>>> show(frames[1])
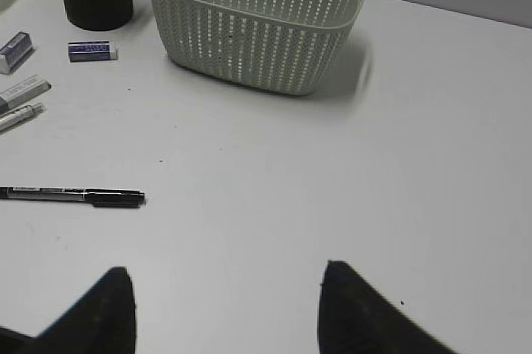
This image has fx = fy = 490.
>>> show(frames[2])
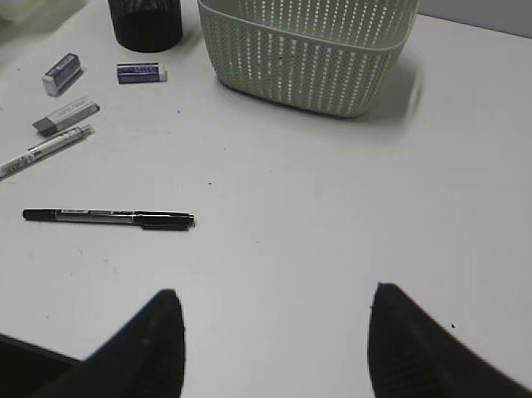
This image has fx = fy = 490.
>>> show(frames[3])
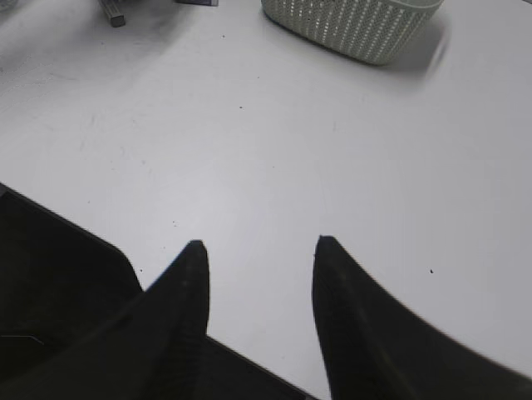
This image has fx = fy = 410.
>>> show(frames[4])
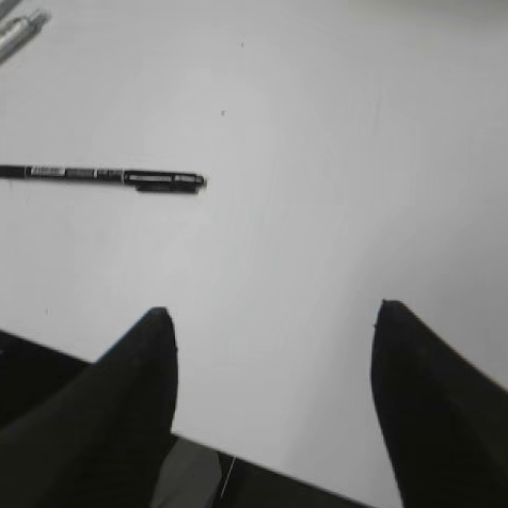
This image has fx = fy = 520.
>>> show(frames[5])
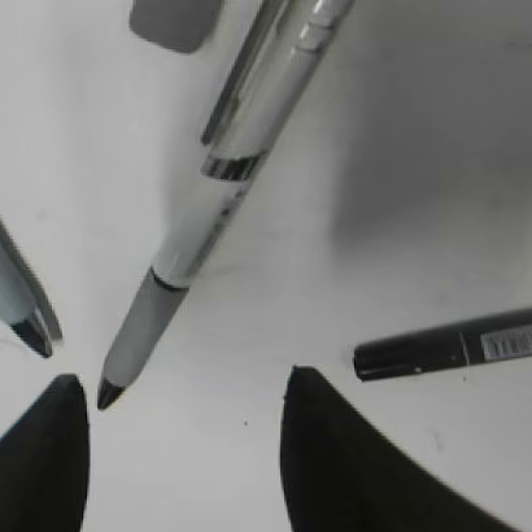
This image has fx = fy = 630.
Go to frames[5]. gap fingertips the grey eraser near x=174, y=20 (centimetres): 7.6
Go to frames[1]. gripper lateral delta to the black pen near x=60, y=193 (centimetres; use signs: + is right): -13.6
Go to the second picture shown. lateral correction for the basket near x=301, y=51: right
